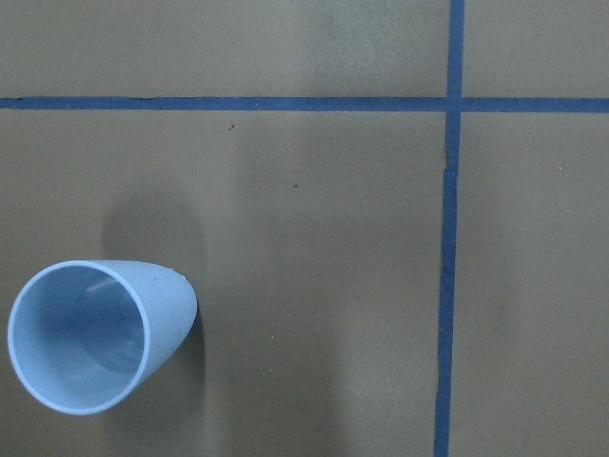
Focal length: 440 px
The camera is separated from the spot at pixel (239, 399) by 13 inches.
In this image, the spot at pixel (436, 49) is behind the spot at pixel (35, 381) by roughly 3 inches.
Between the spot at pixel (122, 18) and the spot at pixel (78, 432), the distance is 13 inches.
